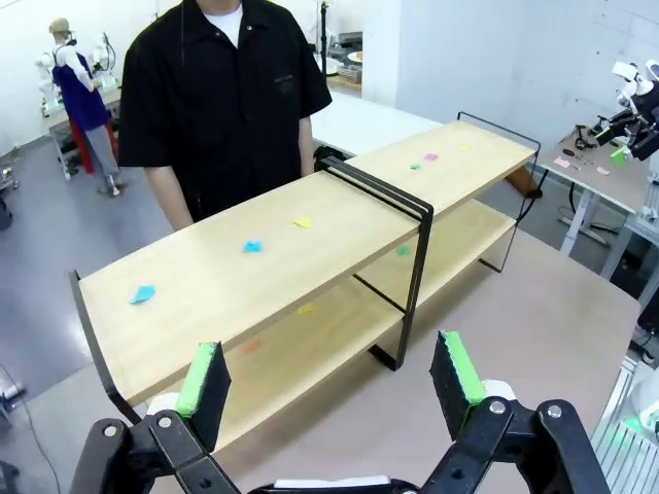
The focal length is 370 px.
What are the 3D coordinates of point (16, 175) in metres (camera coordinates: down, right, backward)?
(-0.944, -3.845, -3.344)

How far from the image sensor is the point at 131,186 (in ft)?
9.592

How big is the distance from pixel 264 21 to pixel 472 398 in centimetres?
88.8

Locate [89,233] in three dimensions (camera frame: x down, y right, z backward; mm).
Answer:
(-146, -1816, -2401)

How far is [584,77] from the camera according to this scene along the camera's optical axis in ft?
7.848

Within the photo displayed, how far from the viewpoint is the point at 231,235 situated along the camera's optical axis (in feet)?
1.461

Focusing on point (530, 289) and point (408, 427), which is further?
point (530, 289)

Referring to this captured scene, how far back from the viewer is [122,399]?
26.6 cm

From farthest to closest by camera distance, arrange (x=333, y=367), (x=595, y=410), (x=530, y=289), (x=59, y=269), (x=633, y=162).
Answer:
(x=59, y=269) → (x=633, y=162) → (x=530, y=289) → (x=595, y=410) → (x=333, y=367)

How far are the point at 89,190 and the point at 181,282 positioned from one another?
129.47 inches

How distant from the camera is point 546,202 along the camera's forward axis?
2.770 m

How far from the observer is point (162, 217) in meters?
2.539

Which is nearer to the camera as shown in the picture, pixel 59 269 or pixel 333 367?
pixel 333 367

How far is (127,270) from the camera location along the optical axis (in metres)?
0.397

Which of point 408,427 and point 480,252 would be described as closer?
point 408,427

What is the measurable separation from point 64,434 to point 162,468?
69.72 inches

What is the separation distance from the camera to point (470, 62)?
86.36 inches

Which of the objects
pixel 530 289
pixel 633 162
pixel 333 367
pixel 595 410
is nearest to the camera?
pixel 333 367

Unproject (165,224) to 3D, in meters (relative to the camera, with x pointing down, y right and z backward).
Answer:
(-0.196, -1.170, -2.464)

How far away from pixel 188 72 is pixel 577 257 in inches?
102.65

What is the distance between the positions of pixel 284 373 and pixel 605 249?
2821 mm

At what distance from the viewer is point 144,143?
0.738m

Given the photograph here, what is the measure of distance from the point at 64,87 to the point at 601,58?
4.090 meters
